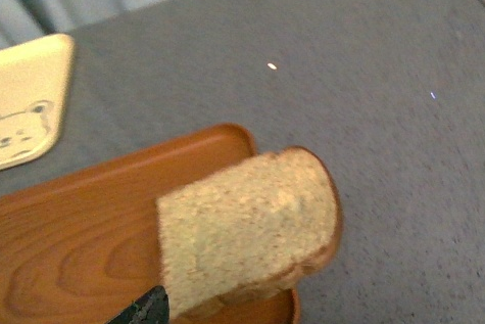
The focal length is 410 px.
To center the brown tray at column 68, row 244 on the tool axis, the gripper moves 8.3in to the left and 5.2in down.
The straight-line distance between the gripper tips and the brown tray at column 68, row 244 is 12.7in.
